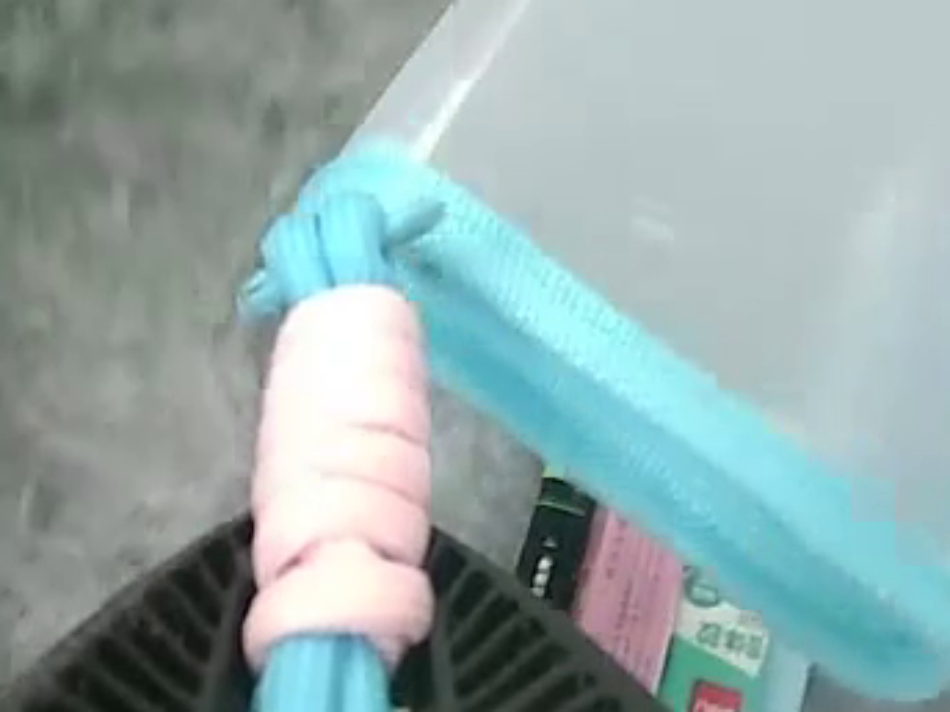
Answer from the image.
the pink knot real width ... 1.7 centimeters
Euclidean the pink knot located at (343, 470)–the pink label located at (633, 580) ... 11.3 centimeters
closest between the pink label located at (633, 580) and the pink knot ... the pink knot
